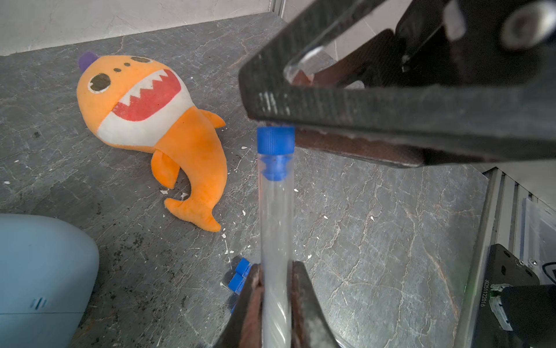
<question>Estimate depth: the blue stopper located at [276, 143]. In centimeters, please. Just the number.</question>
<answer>7.6</answer>
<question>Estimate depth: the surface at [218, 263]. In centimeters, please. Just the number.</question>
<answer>22.5</answer>
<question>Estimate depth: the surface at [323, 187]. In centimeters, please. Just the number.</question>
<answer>31.4</answer>
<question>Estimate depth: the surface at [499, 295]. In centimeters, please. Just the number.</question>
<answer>26.5</answer>
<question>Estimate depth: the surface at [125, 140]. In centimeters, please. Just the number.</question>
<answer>21.8</answer>
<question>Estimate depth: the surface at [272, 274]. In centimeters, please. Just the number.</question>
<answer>8.3</answer>
